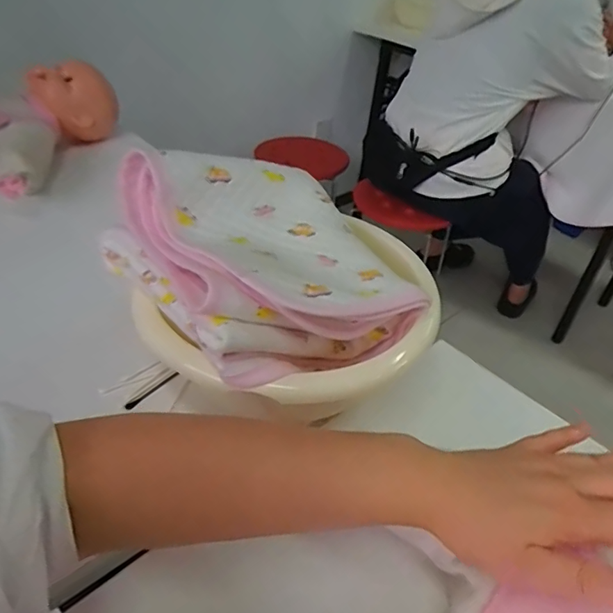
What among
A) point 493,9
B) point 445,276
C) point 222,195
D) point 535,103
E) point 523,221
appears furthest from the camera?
point 445,276

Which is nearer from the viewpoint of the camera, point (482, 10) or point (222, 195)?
point (222, 195)

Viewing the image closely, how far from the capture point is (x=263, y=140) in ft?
5.260

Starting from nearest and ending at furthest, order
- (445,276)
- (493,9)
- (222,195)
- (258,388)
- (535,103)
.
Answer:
(258,388), (222,195), (493,9), (535,103), (445,276)

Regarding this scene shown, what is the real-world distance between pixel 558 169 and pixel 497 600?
137.4cm

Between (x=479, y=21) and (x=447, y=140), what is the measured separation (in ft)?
0.851

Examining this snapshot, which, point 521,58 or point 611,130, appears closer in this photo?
point 521,58

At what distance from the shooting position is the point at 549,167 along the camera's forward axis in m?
1.394

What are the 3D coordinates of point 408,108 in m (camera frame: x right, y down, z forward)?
(0.256, -0.499, 1.272)

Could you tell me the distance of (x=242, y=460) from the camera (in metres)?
0.259

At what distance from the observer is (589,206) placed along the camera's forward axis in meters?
1.415

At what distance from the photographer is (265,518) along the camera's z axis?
26.8 centimetres

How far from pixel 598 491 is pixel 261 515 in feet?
0.583

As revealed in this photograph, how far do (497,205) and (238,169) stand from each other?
130.9 centimetres

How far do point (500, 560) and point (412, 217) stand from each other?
113.9 cm

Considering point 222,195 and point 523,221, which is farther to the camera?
point 523,221

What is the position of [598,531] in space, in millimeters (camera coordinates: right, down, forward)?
(146, 113, 254)

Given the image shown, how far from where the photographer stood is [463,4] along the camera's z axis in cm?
113.7

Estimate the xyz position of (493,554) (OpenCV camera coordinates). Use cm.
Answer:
(9.2, 12.2, 24.9)

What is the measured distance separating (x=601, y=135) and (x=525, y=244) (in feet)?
1.325

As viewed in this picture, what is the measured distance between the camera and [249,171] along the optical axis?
1.352 ft

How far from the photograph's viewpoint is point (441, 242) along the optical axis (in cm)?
166.4

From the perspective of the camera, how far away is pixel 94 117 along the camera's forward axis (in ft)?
2.548
